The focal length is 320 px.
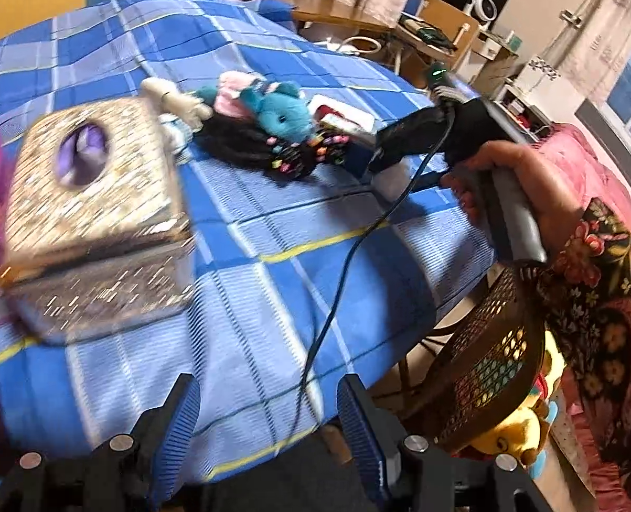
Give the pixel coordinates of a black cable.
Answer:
(345, 266)

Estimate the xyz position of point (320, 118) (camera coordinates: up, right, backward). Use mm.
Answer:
(178, 11, -392)

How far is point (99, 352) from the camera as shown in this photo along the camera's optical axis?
7.22 inches

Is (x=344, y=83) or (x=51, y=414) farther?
(x=344, y=83)

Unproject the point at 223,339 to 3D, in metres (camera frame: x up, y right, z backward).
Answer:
(-0.060, -0.065, -0.219)

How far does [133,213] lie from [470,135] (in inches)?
9.55

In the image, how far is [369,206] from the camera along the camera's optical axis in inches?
14.38

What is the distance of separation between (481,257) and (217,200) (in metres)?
0.346

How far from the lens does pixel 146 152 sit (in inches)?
6.85

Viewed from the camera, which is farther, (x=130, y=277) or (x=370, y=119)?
(x=370, y=119)

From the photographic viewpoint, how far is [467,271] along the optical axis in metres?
0.379

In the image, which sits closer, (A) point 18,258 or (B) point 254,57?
(A) point 18,258

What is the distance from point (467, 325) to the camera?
0.450 m

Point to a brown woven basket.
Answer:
(490, 358)

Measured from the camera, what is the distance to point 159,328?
0.688 ft

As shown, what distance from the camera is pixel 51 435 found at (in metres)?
0.136

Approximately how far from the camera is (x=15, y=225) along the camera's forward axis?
0.117 metres

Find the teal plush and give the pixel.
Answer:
(283, 112)

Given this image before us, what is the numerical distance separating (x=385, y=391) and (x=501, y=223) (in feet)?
1.955

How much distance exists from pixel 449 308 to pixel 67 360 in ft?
1.255

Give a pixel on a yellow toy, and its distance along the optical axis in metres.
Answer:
[516, 432], 0.318 metres

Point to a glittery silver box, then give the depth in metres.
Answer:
(97,211), 0.138 metres
